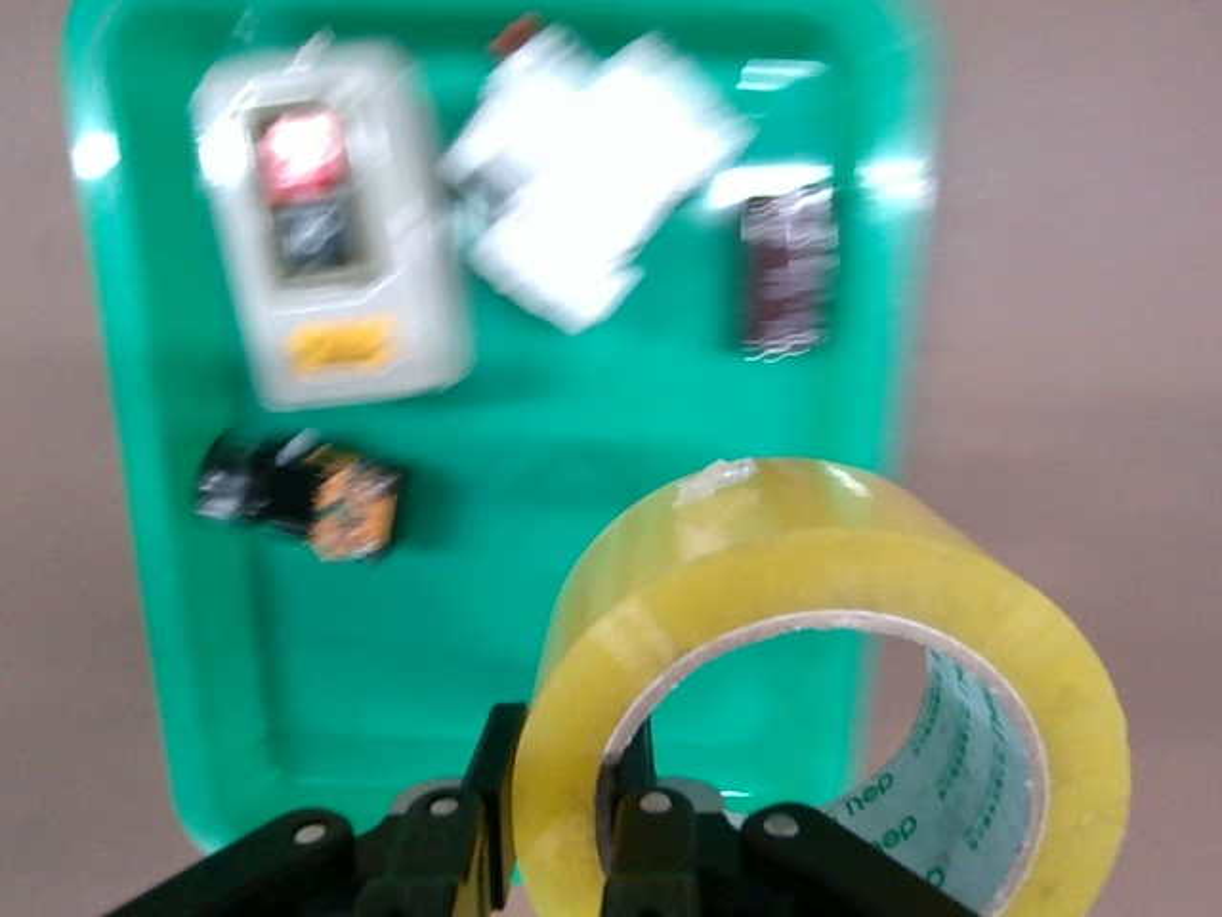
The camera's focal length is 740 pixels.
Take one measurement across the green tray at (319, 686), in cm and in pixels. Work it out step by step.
Actual span ≈ 26.4 cm
Edge pixels: (119, 424), (900, 424)
Apparent span = 900 - 119 = 781 px
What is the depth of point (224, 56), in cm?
24.2
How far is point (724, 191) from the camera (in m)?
0.25
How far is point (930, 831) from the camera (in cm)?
15.9
